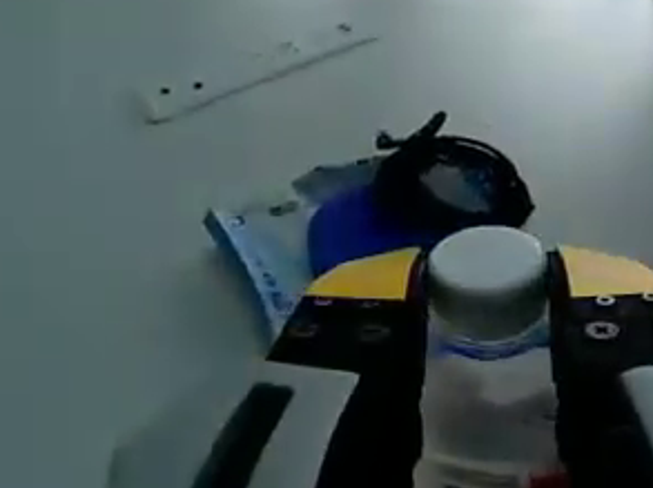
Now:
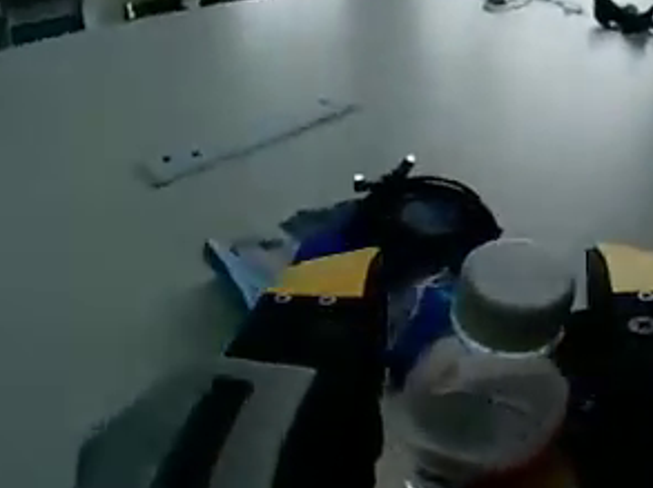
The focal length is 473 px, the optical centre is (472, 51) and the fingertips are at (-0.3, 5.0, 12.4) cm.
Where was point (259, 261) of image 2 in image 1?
[269, 230]
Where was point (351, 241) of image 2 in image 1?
[379, 221]
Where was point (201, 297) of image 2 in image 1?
[205, 271]
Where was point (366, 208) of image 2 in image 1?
[390, 169]
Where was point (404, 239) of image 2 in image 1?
[432, 215]
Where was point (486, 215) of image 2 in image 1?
[522, 189]
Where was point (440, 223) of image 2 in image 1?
[476, 199]
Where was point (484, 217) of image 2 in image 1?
[520, 192]
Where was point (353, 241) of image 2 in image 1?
[384, 225]
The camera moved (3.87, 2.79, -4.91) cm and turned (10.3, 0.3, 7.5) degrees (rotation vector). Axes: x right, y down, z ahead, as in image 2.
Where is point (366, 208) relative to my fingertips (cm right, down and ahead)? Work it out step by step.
In image 1: (390, 169)
Lens distortion: small
With the camera's turn undone = (390, 169) rotated by (-10.3, -0.3, -7.5) degrees = (405, 275)
Shift in y = 275 - 208 = 67 px
Pixels from centre = 275 - 51 = 224 px
Depth = (focal length * move down - pixels from centre * move ahead) / shift = (473 * 2.79 - 224 * (-4.91)) / 67 = (1319.67 - (-1099.84)) / 67 = 2419.51 / 67 = 36.1 cm
Right of the camera: about -8.6 cm
Down from the camera: about 12.7 cm
Offset = (right, down, depth) - fingertips = (-8.6, 12.7, 36.1) - (-0.3, 5.0, 12.4) = (-8.3, 7.7, 23.7) cm
Between the fingers? no
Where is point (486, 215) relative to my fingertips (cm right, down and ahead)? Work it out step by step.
In image 1: (522, 189)
Lens distortion: small
With the camera's turn undone = (522, 189) rotated by (-10.3, -0.3, -7.5) degrees = (548, 279)
Shift in y = 279 - 215 = 64 px
Pixels from centre = 279 - 51 = 228 px
Depth = (focal length * move down - pixels from centre * move ahead) / shift = (473 * 2.79 - 228 * (-4.91)) / 64 = (1319.67 - (-1119.48)) / 64 = 2439.15 / 64 = 38.1 cm
Right of the camera: about 1.2 cm
Down from the camera: about 13.7 cm
Offset = (right, down, depth) - fingertips = (1.2, 13.7, 38.1) - (-0.3, 5.0, 12.4) = (1.5, 8.7, 25.7) cm
Between the fingers? no
